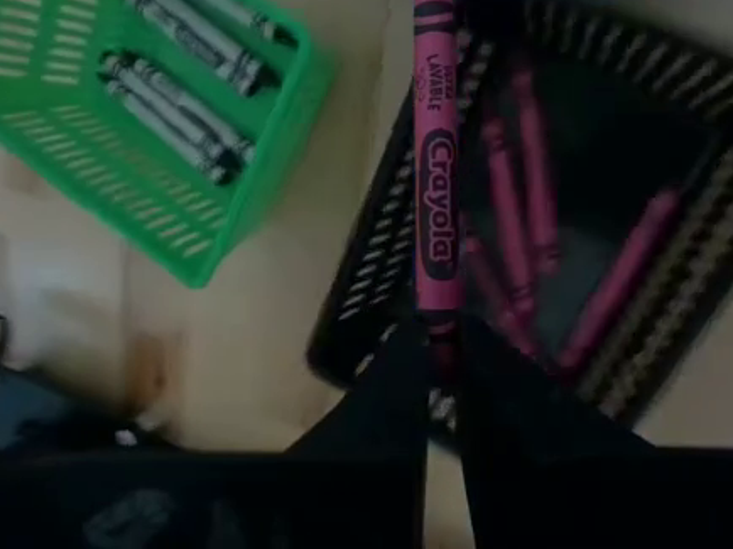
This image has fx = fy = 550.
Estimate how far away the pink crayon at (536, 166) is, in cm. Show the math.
Physical size ≈ 8.4 cm
Edges: (524, 59), (549, 272)
Size in pixels = √((549 − 524)² + (272 − 59)²) = 214 px
Depth = focal length × physical size / size in pixels = 550 × 8.4 / 214 = 21.6 cm
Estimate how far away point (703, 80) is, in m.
0.161
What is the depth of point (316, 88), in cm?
21.6
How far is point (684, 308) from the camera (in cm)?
17.3
